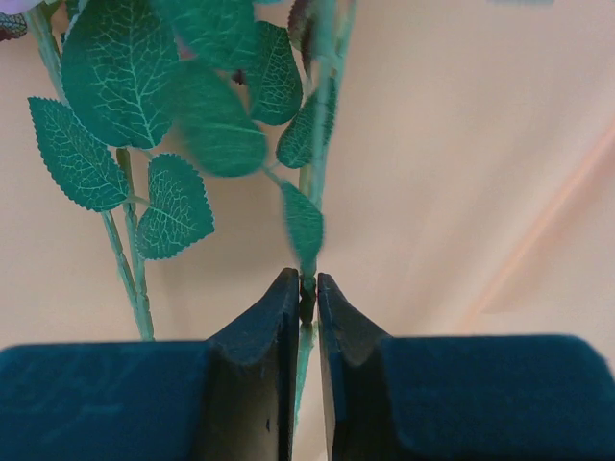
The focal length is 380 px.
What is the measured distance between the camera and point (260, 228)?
0.538ft

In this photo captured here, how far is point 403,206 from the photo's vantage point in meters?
0.165

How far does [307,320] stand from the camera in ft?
0.445

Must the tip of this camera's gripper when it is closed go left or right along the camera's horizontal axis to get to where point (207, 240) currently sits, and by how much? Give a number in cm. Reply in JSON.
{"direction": "left", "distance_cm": 4.3}

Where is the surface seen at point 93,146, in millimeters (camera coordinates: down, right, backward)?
(-26, -64, -113)

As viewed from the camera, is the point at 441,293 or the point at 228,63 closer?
the point at 228,63

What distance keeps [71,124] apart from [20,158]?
0.227 feet

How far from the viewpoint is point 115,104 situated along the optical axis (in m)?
0.107

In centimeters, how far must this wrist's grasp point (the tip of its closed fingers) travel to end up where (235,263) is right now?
3.5

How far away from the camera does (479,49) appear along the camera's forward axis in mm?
158

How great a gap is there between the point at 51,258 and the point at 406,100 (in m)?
0.168

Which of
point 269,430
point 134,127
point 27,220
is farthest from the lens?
point 27,220

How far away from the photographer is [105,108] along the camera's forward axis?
107mm

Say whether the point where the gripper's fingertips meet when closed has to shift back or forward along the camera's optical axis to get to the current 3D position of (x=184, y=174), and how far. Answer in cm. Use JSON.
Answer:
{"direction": "back", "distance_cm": 3.1}

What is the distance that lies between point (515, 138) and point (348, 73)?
7.7 centimetres

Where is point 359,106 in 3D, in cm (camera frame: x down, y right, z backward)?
(-5.3, 2.4, -16.0)

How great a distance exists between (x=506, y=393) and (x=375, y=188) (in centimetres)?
13.7

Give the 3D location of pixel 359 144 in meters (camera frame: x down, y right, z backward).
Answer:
(-0.037, 0.024, -0.161)

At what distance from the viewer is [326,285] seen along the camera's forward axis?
12.4 cm

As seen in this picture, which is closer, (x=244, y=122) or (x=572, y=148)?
(x=244, y=122)

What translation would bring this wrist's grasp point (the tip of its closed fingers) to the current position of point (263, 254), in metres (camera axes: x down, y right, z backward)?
(-0.008, -0.019, -0.016)

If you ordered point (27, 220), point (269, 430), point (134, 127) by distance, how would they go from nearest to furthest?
point (269, 430), point (134, 127), point (27, 220)

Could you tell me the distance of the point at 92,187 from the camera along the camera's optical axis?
0.117 meters

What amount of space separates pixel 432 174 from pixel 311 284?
0.075 m

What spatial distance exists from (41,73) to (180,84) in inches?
3.39

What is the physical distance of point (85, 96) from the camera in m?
0.106

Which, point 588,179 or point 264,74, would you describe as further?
point 588,179
